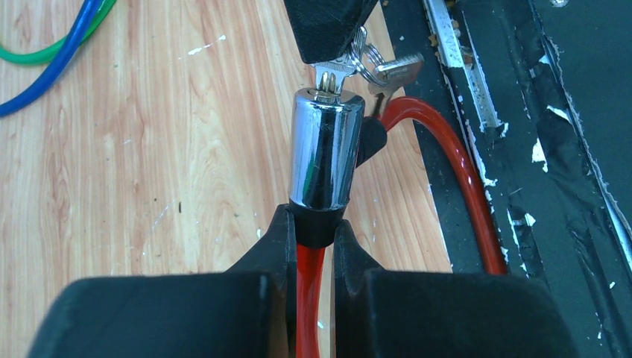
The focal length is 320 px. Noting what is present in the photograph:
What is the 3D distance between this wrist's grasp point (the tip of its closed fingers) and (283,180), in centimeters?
11.7

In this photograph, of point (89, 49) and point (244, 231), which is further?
point (89, 49)

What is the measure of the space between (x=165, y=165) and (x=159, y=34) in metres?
0.14

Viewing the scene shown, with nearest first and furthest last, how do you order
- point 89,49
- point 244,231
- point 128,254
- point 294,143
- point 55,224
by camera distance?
point 294,143 < point 244,231 < point 128,254 < point 55,224 < point 89,49

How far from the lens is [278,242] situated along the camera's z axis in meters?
0.10

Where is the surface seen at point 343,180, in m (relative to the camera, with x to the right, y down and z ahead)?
(0.008, -0.001, 0.116)

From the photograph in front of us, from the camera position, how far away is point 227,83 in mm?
294

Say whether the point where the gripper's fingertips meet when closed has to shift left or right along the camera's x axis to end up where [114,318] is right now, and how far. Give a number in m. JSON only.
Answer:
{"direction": "left", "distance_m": 0.020}

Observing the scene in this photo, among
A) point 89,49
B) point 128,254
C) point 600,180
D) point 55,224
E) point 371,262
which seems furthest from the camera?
point 89,49

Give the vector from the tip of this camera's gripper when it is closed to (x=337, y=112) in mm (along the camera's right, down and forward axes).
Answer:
(6, -41, -46)

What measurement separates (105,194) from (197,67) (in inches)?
6.17

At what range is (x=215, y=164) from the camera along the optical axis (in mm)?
284

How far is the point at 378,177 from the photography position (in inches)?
9.36

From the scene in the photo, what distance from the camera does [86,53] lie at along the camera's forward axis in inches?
14.31

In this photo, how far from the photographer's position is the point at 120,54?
0.34 metres

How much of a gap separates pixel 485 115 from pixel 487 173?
0.133ft

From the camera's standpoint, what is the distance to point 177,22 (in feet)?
1.07

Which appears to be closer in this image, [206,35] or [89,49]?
[206,35]

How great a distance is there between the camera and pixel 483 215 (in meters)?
0.21

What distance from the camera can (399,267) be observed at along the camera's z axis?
223 mm

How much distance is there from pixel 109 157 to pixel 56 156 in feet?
0.27

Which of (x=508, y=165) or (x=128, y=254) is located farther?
(x=128, y=254)

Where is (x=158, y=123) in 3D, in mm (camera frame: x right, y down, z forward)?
(-160, -58, 312)

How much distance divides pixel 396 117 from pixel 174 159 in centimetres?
21.8

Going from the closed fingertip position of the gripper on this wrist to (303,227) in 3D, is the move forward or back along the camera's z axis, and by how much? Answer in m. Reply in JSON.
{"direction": "back", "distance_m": 0.027}

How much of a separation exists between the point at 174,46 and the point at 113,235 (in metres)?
0.20

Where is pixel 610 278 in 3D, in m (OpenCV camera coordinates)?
(0.169, 0.056, 0.186)
